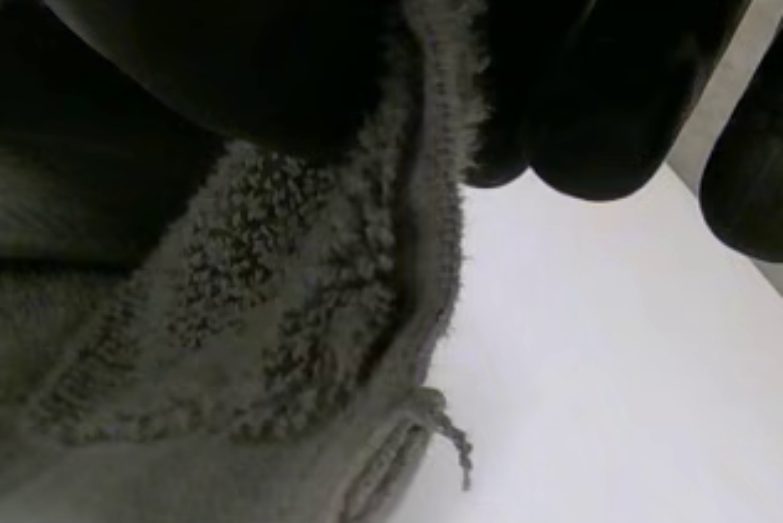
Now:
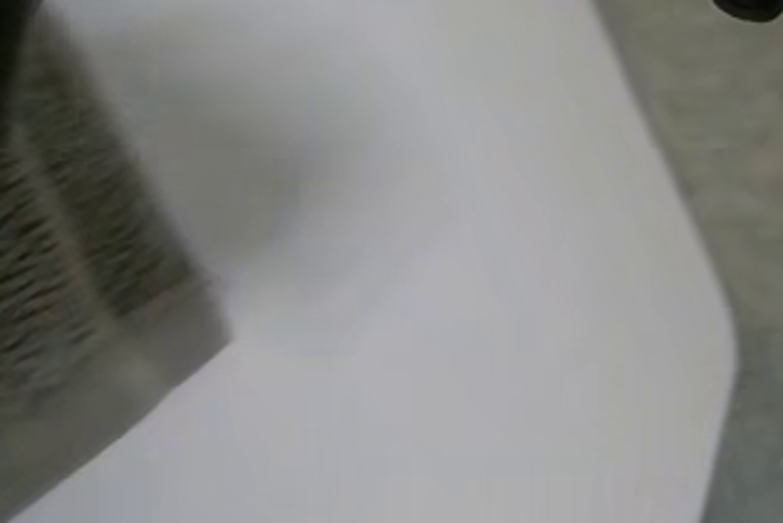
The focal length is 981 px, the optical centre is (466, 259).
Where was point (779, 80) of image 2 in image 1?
out of view
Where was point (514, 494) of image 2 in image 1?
out of view
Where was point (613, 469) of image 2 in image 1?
out of view
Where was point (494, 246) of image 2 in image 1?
out of view
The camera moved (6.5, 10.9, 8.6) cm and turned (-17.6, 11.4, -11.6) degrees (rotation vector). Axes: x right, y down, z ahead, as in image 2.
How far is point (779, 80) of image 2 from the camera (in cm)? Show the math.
Match in image 1: out of view, so can't triangulate
Estimated depth ≈ 57.4 cm
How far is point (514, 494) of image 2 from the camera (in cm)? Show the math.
Match in image 1: out of view, so can't triangulate
Estimated depth ≈ 33.7 cm
